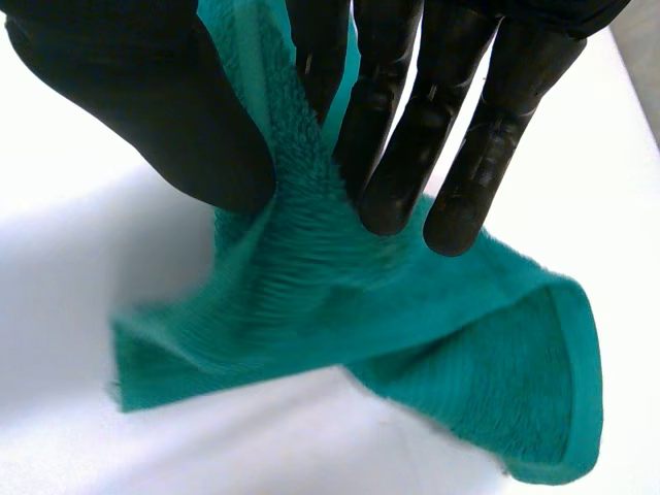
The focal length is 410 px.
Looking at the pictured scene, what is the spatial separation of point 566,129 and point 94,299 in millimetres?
458

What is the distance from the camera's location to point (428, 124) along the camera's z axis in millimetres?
121

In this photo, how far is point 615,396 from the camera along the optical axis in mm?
343

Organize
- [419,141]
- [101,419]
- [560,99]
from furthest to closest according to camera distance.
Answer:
[560,99]
[101,419]
[419,141]

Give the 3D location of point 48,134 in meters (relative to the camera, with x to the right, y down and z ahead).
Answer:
(-0.124, -0.049, 0.179)

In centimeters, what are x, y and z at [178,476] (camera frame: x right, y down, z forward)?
(-6.3, 9.9, 17.2)

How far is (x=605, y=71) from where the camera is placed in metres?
0.513

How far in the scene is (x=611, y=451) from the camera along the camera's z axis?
12.73 inches

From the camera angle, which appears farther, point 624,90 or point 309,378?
point 624,90

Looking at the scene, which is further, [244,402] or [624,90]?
[624,90]

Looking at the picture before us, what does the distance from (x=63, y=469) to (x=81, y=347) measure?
0.047 metres

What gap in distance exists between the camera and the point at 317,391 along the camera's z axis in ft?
0.684

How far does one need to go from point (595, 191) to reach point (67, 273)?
0.476m

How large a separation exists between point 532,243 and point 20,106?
36.2cm

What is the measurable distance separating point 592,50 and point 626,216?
8.73 inches

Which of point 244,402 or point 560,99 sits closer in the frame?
point 244,402

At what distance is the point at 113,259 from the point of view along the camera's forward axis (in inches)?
7.20

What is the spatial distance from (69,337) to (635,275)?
50.5 centimetres

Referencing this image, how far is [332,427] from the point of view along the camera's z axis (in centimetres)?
20.8

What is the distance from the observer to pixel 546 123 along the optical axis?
408 mm

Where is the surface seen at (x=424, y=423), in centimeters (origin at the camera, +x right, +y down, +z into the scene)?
(5.8, 10.5, 23.8)

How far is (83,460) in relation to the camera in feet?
0.531

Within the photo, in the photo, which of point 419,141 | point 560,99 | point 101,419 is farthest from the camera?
point 560,99
